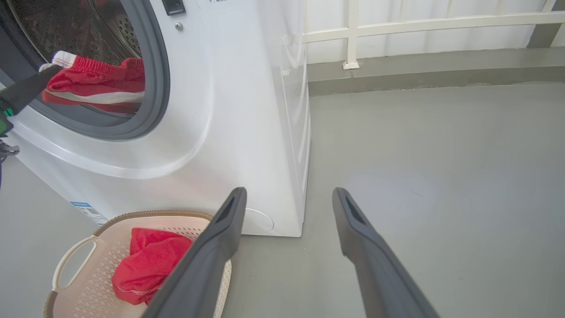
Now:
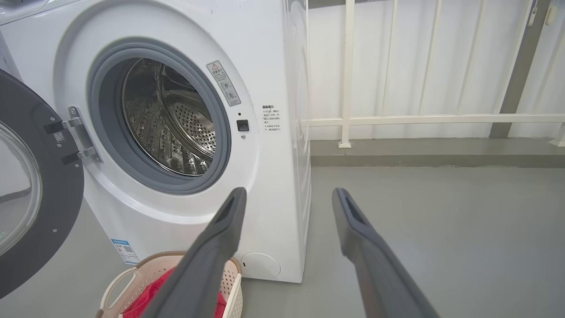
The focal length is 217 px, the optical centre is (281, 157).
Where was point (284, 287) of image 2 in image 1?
[281, 240]
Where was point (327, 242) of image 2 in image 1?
[332, 183]
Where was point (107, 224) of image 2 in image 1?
[55, 185]
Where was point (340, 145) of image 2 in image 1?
[345, 65]
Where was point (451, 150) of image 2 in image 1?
[482, 64]
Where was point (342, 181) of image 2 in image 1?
[348, 111]
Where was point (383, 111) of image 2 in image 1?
[401, 15]
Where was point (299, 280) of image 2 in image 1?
[298, 234]
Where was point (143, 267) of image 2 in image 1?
[105, 233]
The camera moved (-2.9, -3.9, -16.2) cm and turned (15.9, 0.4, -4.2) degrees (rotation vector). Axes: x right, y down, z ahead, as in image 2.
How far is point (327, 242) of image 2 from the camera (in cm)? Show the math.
Same point in image 1: (332, 183)
Lens distortion: small
Corrected for the turn = (332, 183) rotated by (-15.9, -0.4, 4.2) degrees = (330, 252)
Shift in y = 252 - 242 = 10 px
Pixels from centre = 252 - 157 = 95 px
Depth = (focal length · move down - pixels from centre · move ahead) / shift = (217 · (-3.9) - 95 · (-16.2)) / 10 = (-846.3 - (-1539)) / 10 = 692.7 / 10 = 69.3 cm
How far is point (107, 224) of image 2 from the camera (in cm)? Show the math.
Same point in image 1: (55, 185)
Lens distortion: too large to triangulate
Depth by eye ≈ 59.4 cm
